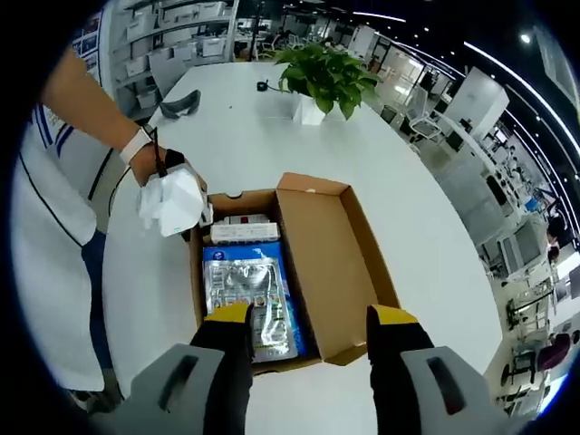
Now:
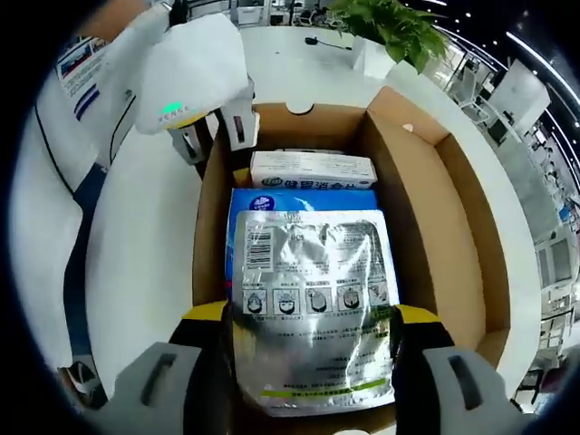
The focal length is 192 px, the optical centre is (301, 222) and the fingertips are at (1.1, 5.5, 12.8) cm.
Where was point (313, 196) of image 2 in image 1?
[243, 249]
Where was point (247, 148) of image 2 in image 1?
[208, 224]
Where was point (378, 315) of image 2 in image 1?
[274, 308]
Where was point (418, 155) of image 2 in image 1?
[317, 210]
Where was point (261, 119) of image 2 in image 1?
[213, 205]
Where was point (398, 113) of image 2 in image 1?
[299, 185]
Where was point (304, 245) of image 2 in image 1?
[237, 276]
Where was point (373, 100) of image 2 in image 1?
[280, 181]
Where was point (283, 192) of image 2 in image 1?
[229, 248]
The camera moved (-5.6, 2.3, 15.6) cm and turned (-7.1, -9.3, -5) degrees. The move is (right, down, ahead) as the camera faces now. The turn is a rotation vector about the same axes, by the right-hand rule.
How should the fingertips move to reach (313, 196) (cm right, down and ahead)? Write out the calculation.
Match in image 1: (243, 249)
Lens distortion: too large to triangulate
Estimated depth: about 16.0 cm
Right of the camera = (x - centre x) * depth / focal length = (313 - 301) * 16.0 / 192 = 1.0 cm
Down from the camera = (y - centre y) * depth / focal length = (196 - 222) * 16.0 / 192 = -2.2 cm
From the fingertips = (right, down, depth) - fingertips = (1.0, -2.2, 16.0) - (1.1, 5.5, 12.8) = (-0.1, -7.7, 3.2) cm
Between the fingers? no
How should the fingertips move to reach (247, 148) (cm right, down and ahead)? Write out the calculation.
Match in image 1: (208, 224)
Lens distortion: too large to triangulate
Estimated depth: about 16.5 cm
Right of the camera: about -5.0 cm
Down from the camera: about -6.9 cm
From the fingertips = (right, down, depth) - fingertips = (-5.0, -6.9, 16.5) - (1.1, 5.5, 12.8) = (-6.1, -12.4, 3.7) cm
Between the fingers? no
